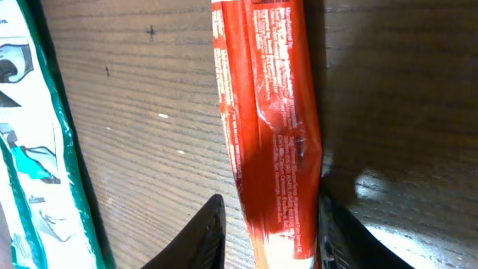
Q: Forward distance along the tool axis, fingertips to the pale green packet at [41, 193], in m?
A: 0.064 m
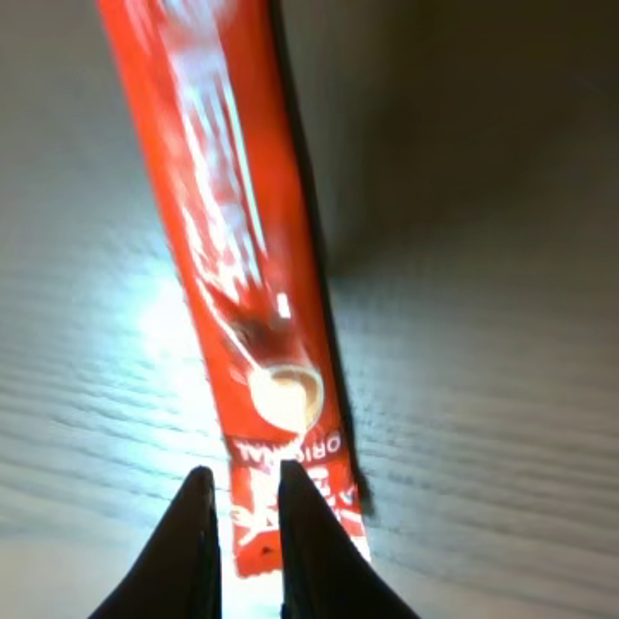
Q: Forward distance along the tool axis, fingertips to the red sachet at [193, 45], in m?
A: 0.040 m
